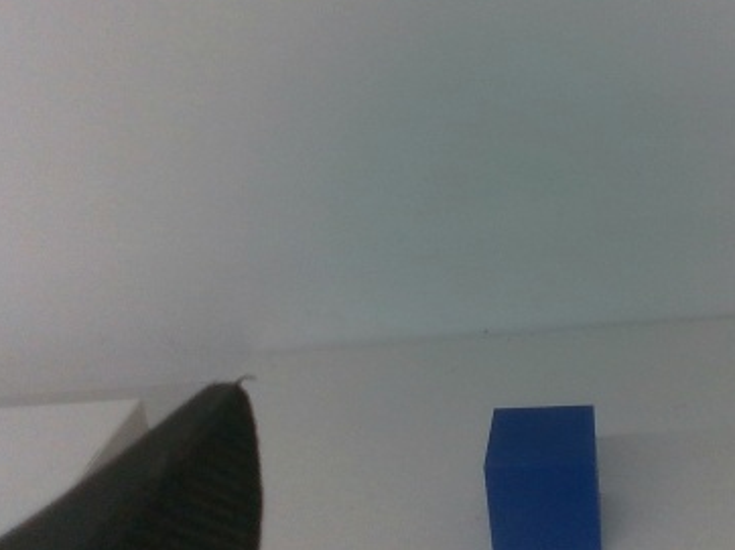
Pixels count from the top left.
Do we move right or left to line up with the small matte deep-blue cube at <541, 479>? right
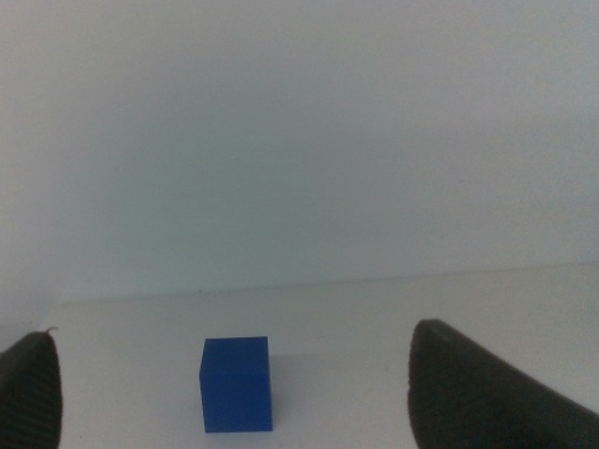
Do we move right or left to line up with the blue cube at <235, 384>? right
